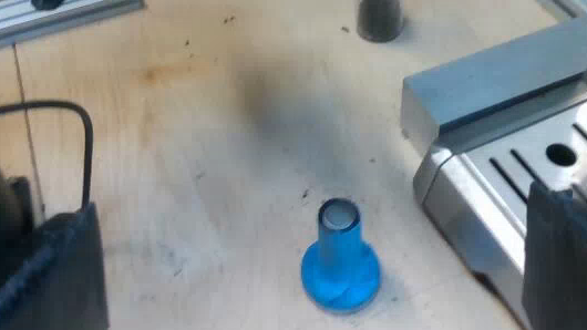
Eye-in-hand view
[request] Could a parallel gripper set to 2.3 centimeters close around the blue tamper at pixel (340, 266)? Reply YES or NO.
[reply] NO.
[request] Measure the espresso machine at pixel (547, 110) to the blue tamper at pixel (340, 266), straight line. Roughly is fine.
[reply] Approximately 18 centimeters.
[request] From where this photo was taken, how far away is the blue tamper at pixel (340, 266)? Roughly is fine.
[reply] Approximately 39 centimeters.
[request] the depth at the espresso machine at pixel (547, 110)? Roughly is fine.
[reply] Approximately 45 centimeters.
